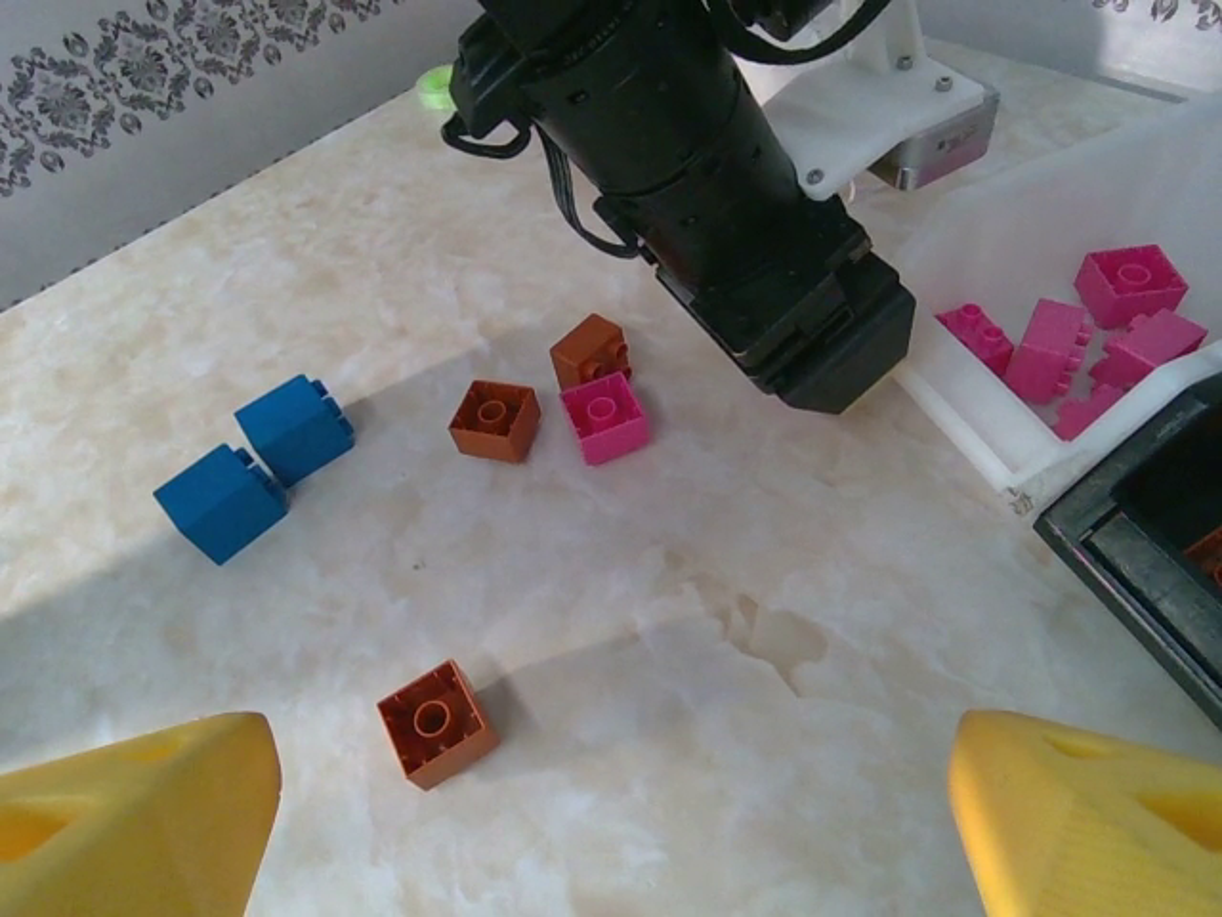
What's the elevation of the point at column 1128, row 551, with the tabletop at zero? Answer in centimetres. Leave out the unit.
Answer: 4.1
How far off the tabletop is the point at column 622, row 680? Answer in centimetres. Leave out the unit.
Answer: 0.0
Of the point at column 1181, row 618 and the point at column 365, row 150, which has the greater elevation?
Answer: point at column 1181, row 618
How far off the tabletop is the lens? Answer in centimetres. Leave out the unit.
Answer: 27.8
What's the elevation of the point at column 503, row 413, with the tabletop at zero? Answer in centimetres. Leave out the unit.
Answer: 2.1
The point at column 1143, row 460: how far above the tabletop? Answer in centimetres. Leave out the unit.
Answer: 6.0
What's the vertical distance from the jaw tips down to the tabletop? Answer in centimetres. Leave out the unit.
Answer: 18.2
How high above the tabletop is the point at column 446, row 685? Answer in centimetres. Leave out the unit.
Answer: 1.7
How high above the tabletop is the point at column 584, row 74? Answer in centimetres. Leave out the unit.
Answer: 18.7
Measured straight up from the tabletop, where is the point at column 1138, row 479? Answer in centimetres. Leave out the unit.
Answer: 5.1
